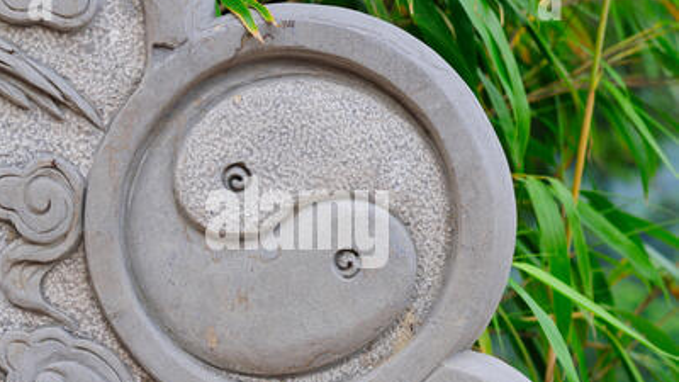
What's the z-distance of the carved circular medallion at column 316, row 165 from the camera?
Roughly 1.39 meters
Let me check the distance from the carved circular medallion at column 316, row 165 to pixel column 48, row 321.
Roughly 0.30 meters
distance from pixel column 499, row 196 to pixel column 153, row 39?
Roughly 0.37 meters
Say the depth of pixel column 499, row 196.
Roughly 1.39 meters
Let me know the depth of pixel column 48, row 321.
Roughly 1.41 meters
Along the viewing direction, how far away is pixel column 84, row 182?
Roughly 1.40 meters
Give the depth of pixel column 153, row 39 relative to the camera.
Roughly 1.40 meters
